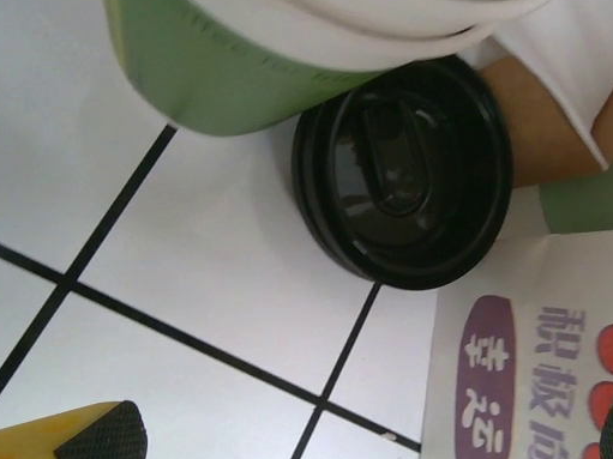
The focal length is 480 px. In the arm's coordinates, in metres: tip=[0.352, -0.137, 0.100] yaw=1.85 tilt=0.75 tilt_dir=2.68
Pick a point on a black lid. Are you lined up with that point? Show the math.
Black lid: at (404, 157)
Where the gripper would land if it went straight down: (237, 361)
Offset right in the image ~ 0.058 m
Offset up in the image ~ 0.077 m
Image right, in the arm's axes = (cos(yaw), sin(yaw)) = (cos(1.85), sin(1.85)) = (-0.276, 0.961)
Image up, in the arm's axes = (-sin(yaw), cos(yaw)) = (-0.961, -0.276)
Move = offset right * image right + offset up * image up = 0.058 * (-0.276, 0.961) + 0.077 * (-0.961, -0.276) = (-0.090, 0.034) m
Goal = tip + move = (0.352, -0.137) + (-0.090, 0.034) = (0.262, -0.103) m
Distance to move = sqrt((-0.090)**2 + 0.034**2) = 0.096 m
Lined up (within 0.02 m)? 0.096 >= 0.02, so no
